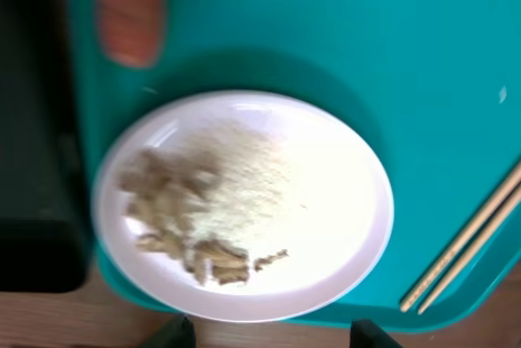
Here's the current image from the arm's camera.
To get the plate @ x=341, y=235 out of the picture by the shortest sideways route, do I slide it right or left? right
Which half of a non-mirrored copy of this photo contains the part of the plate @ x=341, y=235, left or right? right
